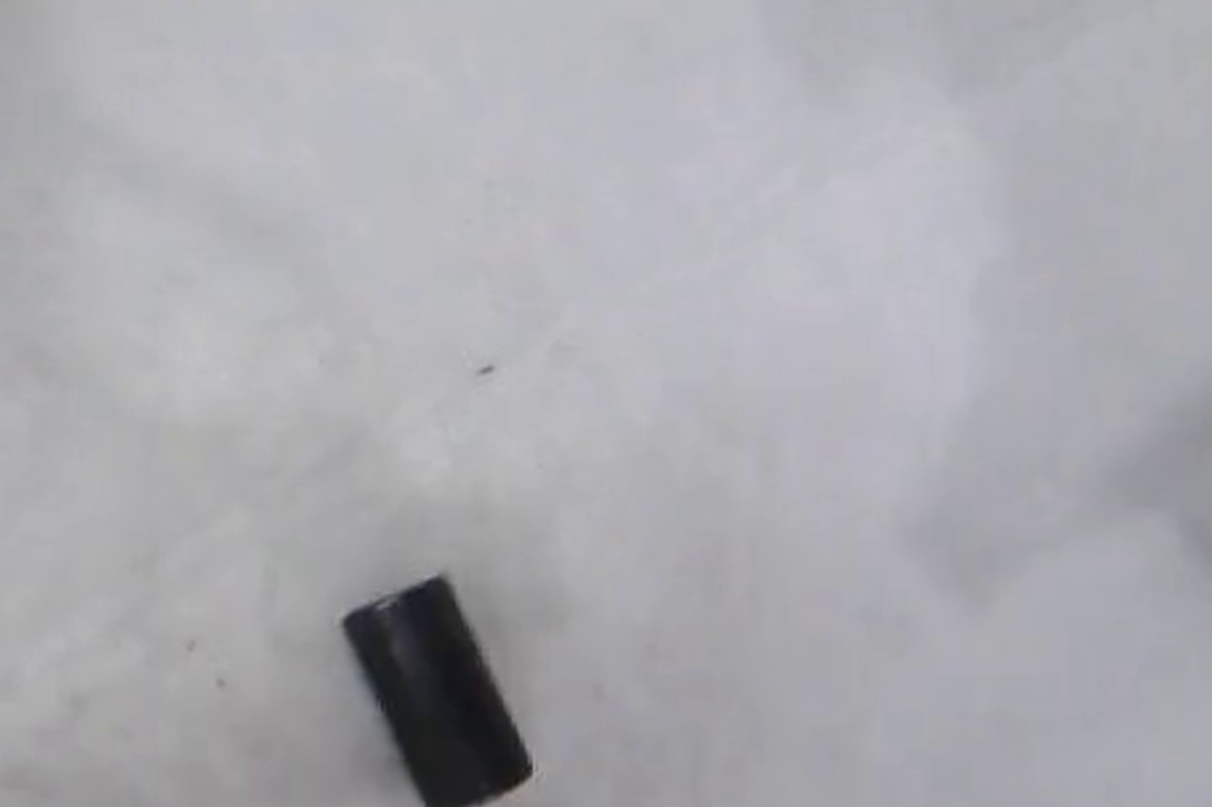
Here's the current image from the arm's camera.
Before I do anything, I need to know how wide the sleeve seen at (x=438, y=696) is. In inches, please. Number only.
0.8
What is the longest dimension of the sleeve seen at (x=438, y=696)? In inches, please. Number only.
1.5
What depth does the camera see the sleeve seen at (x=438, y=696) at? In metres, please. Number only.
0.215
